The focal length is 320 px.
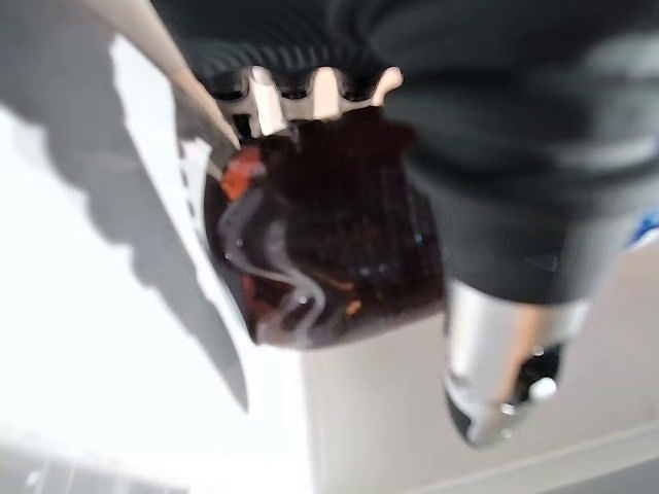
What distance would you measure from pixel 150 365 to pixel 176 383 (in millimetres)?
12

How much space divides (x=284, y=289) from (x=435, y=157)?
6.6cm

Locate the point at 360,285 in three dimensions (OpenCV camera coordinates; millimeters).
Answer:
(8, 6, 98)

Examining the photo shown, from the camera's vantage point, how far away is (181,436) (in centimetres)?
9.8

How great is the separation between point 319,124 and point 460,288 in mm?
66

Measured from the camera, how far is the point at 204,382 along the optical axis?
0.359 ft

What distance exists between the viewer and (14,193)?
62 millimetres

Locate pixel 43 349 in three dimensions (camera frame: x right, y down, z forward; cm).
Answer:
(-5.7, 1.6, 6.3)

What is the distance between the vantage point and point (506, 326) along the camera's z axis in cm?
6.7

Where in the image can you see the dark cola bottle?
(331, 225)

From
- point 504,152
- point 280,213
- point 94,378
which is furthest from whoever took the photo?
point 280,213

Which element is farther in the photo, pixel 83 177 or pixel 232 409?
pixel 232 409

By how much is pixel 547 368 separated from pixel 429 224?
4.6 cm

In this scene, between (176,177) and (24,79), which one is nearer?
(24,79)

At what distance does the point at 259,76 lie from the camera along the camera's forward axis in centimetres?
11.4

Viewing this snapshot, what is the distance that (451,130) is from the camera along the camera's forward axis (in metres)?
0.055

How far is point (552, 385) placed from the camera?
7.4cm

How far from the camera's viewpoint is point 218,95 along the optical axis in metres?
0.109
